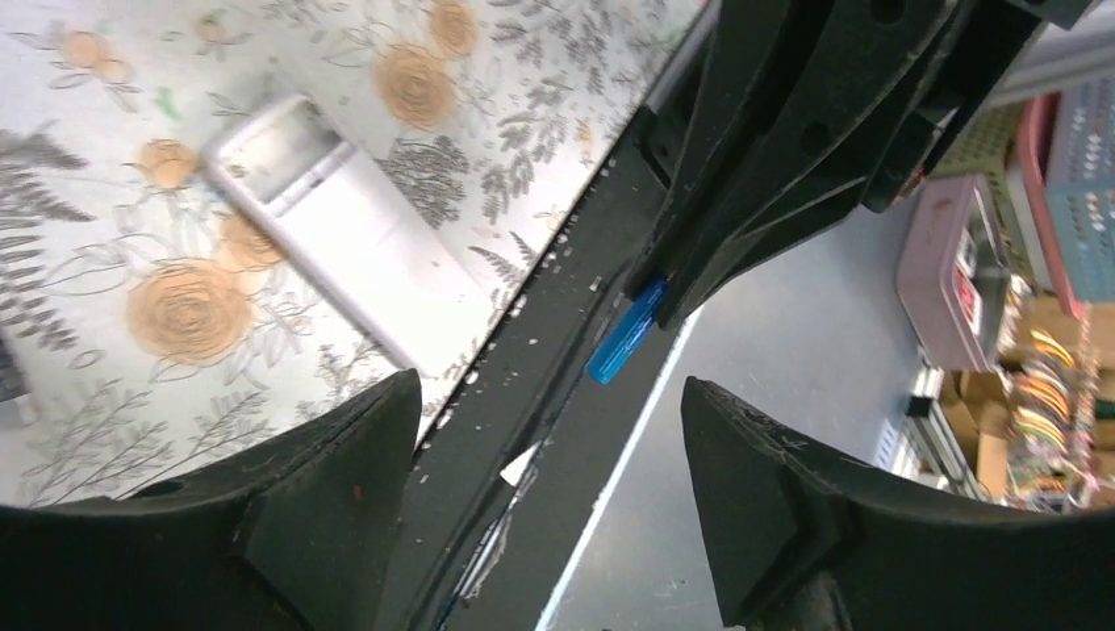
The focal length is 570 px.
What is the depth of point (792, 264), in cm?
50.0
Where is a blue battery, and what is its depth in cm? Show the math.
Location: (621, 342)
Opposite edges: (593, 379), (665, 285)
Span in pixels = √((665 - 593)² + (379 - 285)²) = 118 px
Real span ≈ 4.1 cm
Distance = focal length · real span / span in pixels = 570 · 4.1 / 118 = 19.8 cm
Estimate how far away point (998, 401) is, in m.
2.602
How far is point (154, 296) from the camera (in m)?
0.211
